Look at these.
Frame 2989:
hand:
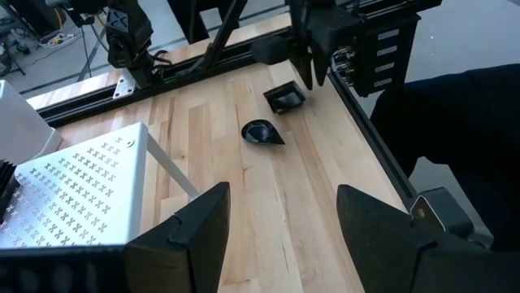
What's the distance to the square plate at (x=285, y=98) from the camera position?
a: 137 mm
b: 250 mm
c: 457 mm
c
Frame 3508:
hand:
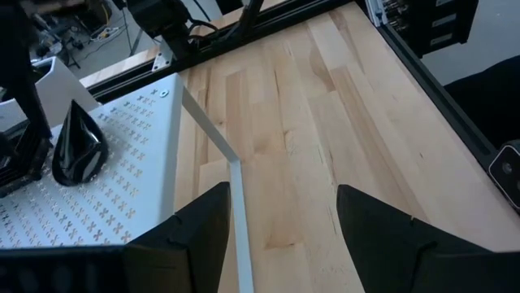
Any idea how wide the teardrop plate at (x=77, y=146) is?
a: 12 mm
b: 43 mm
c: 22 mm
b
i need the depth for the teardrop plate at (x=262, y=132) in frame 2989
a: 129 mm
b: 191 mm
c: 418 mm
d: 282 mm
c
